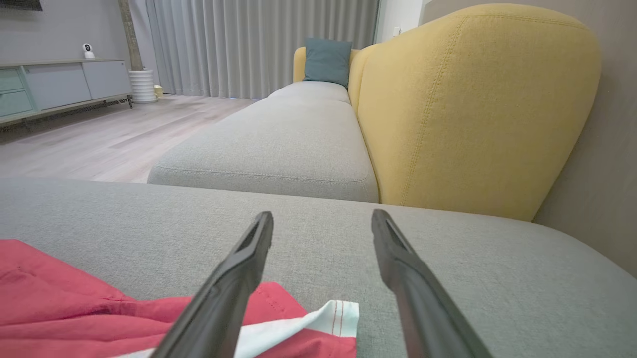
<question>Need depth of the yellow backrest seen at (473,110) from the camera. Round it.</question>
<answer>approx. 40 cm</answer>
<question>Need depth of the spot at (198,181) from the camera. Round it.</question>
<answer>approx. 55 cm</answer>
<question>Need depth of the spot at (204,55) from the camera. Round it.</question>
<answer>approx. 334 cm</answer>
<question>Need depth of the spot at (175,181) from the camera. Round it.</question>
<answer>approx. 56 cm</answer>
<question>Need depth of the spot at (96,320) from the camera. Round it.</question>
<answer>approx. 15 cm</answer>
